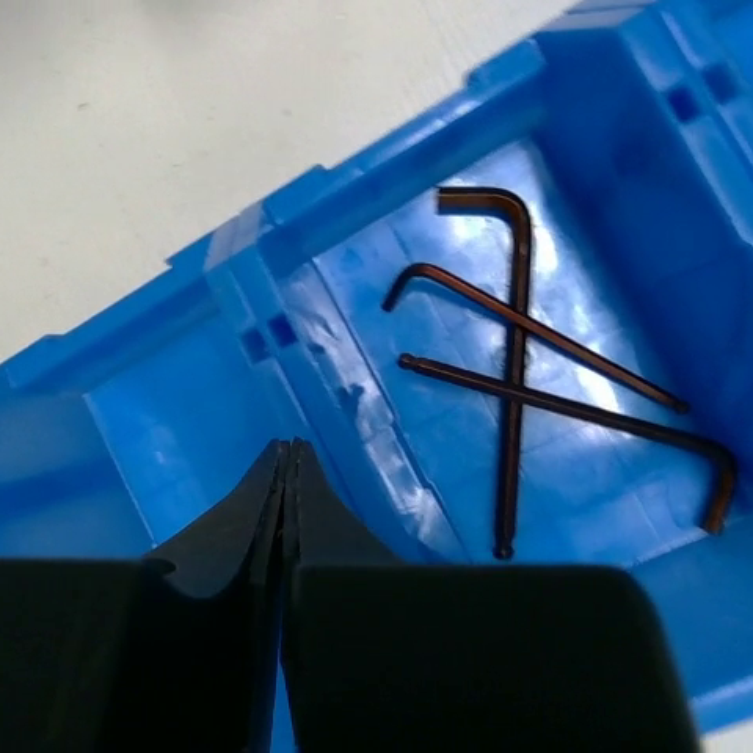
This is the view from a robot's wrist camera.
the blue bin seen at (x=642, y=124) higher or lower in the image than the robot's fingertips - Higher.
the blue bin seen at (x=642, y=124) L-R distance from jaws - 0.11 m to the right.
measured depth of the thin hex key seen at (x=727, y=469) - 0.27 m.
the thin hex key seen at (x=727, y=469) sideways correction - 0.19 m to the right.
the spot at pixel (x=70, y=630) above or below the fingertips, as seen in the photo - Below.
